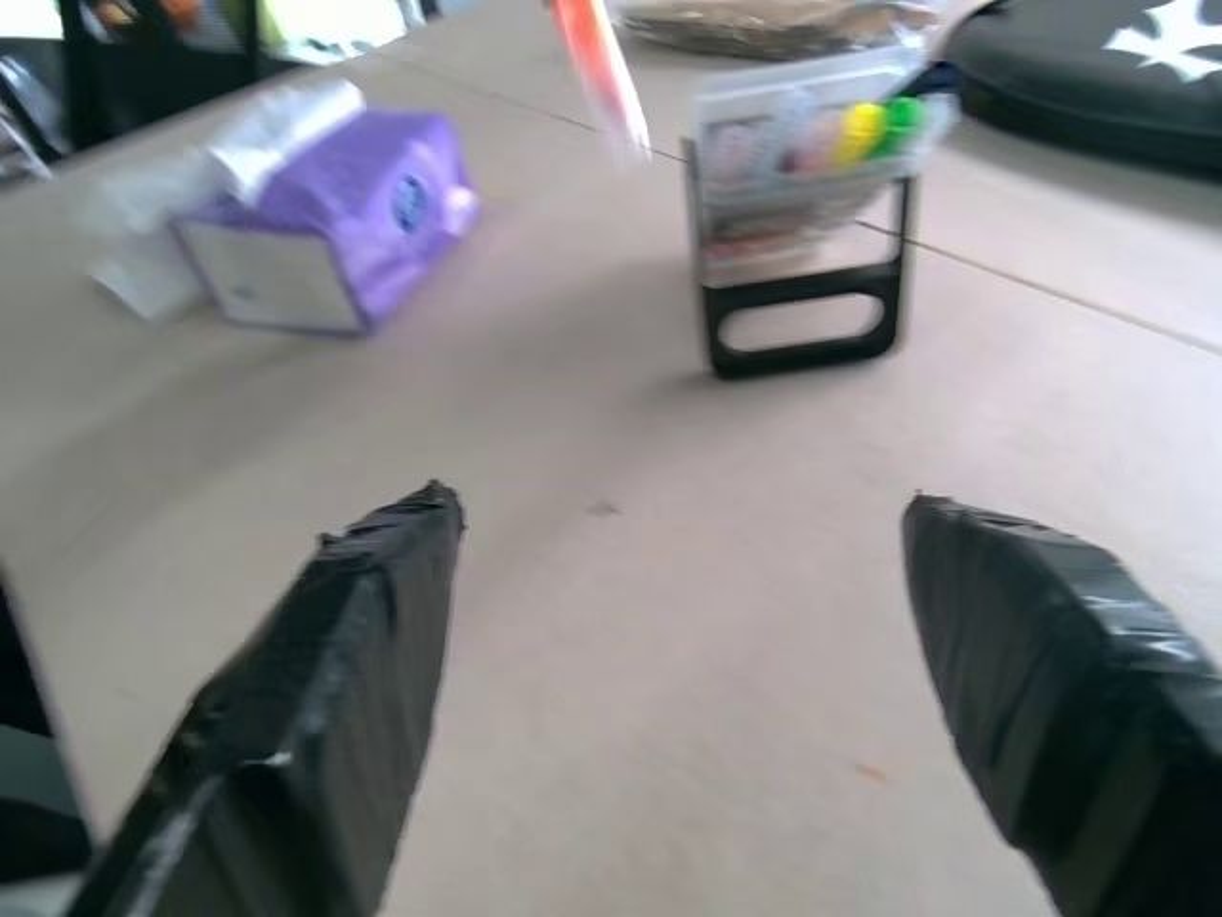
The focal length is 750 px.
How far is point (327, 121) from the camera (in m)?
0.36
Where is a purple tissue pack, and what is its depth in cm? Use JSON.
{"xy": [340, 234], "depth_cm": 31.5}
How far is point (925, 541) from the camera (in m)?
0.10
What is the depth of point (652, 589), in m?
0.23
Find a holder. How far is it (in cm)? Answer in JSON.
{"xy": [881, 281], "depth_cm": 26.3}
